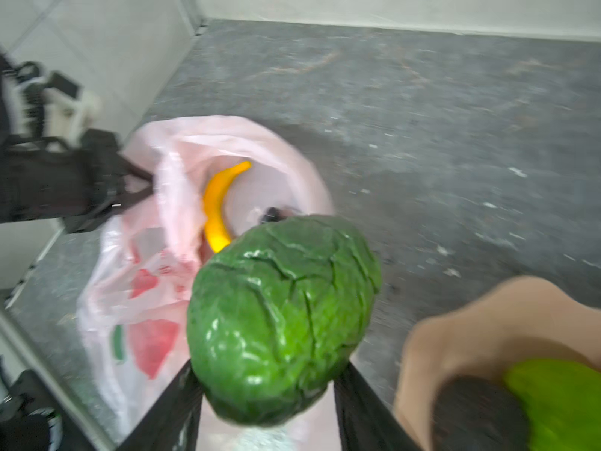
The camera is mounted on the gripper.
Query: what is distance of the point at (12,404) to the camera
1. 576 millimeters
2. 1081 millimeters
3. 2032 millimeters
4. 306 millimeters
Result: 4
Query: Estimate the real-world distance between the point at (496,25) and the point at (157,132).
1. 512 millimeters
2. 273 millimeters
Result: 1
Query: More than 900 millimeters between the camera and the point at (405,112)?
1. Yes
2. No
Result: 2
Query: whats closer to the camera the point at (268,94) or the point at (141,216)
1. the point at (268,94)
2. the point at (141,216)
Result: 2
